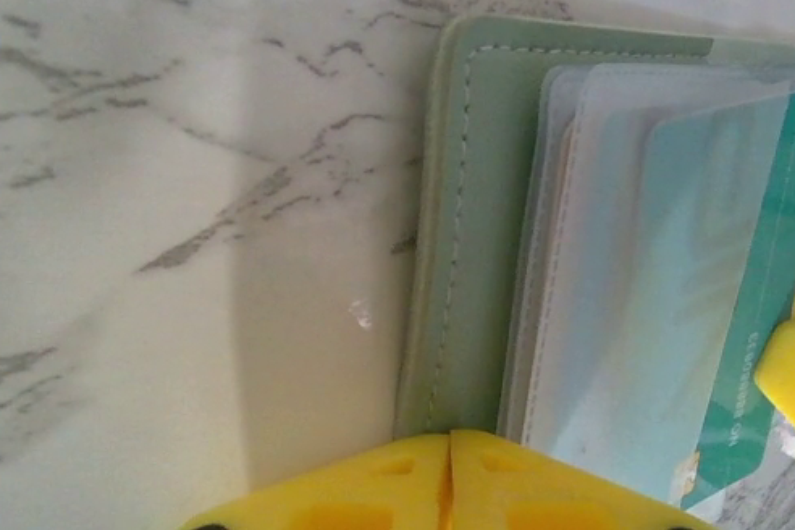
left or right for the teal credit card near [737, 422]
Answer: Right, no doubt.
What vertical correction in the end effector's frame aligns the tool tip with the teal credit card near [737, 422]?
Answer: It's 2.2 centimetres down.
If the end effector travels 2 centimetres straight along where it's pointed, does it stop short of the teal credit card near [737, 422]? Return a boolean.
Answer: true
